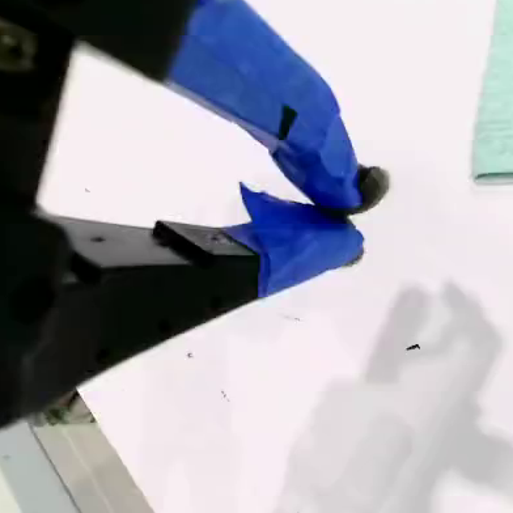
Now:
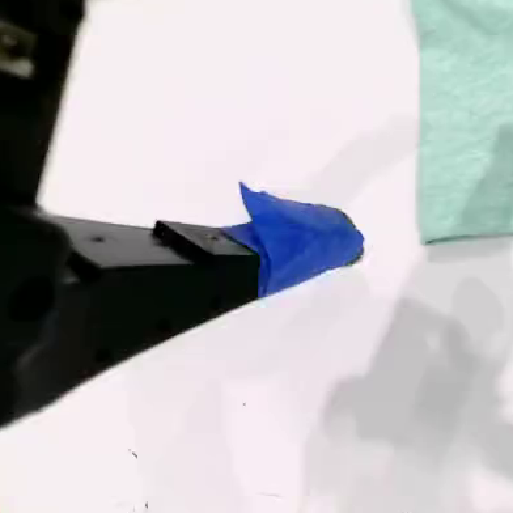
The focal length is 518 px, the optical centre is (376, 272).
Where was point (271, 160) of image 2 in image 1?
[358, 26]
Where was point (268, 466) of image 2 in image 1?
[294, 312]
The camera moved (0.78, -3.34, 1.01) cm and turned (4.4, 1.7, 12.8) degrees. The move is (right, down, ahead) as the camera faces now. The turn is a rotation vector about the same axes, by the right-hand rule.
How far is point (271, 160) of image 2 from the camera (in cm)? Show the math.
Match in image 1: (358, 26)
Lens distortion: small
With the camera's turn undone = (358, 26) rotated by (-4.4, -1.7, -12.8) degrees = (295, 84)
Parallax in y = 84 - 160 = -76 px
Pixels from centre = 84 - 272 = -188 px
Depth = (focal length * move down - pixels from centre * move ahead) / parallax = (518 * (-3.34) - (-188) * 1.01) / (-76) = (-1730.12 - (-189.88)) / (-76) = -1540.24 / (-76) = 20.3 cm
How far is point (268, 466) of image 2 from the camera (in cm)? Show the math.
Match in image 1: (294, 312)
Lens distortion: small
With the camera's turn undone = (294, 312) rotated by (-4.4, -1.7, -12.8) degrees = (293, 372)
Parallax in y = 372 - 466 = -94 px
Pixels from centre = 372 - 272 = 100 px
Depth = (focal length * move down - pixels from centre * move ahead) / parallax = (518 * (-3.34) - 100 * 1.01) / (-94) = (-1730.12 - 101) / (-94) = -1831.12 / (-94) = 19.5 cm
